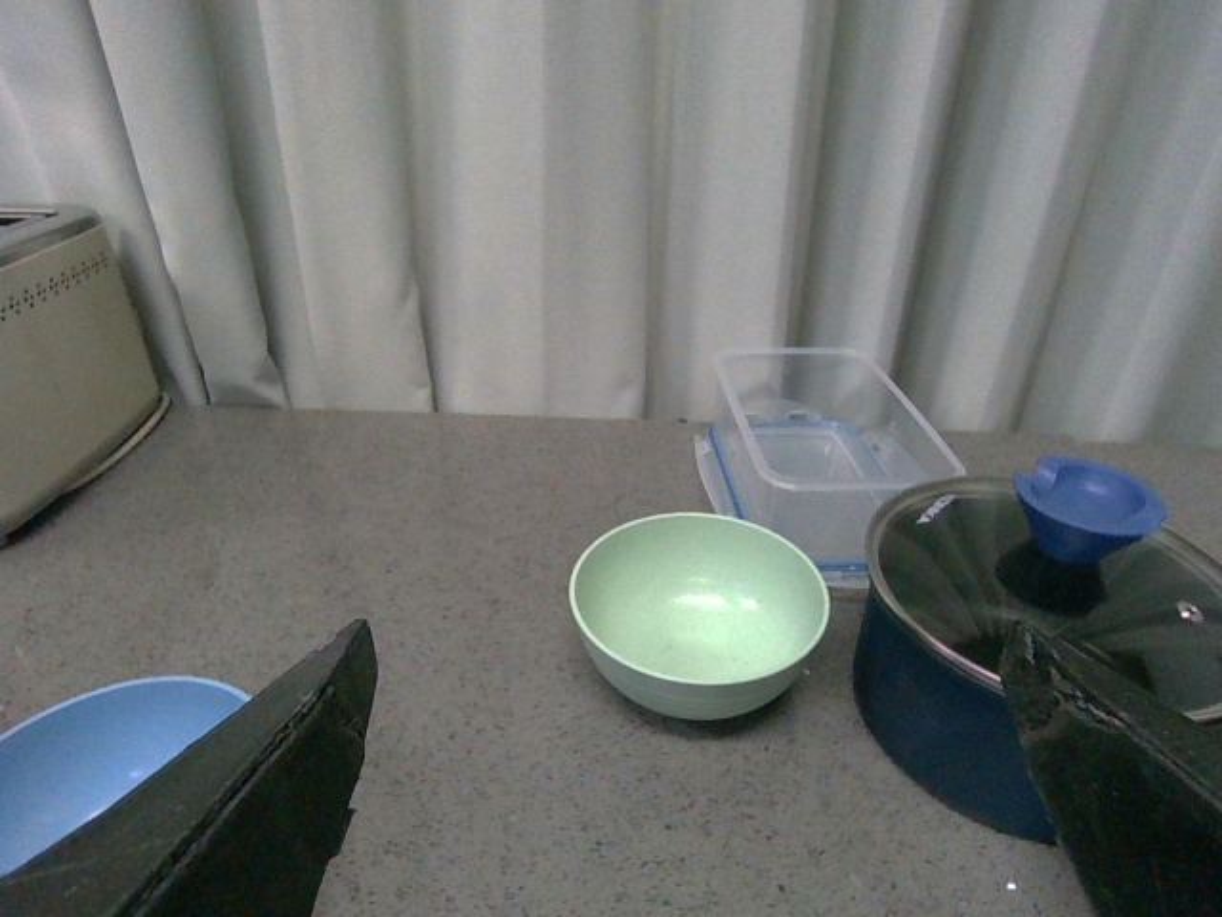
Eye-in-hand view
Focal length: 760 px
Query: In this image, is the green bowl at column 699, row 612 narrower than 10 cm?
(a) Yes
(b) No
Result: (b) No
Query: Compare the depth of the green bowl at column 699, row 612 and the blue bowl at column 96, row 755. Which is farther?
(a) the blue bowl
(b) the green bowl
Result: (b) the green bowl
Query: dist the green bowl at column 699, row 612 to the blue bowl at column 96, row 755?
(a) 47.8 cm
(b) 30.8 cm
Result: (b) 30.8 cm
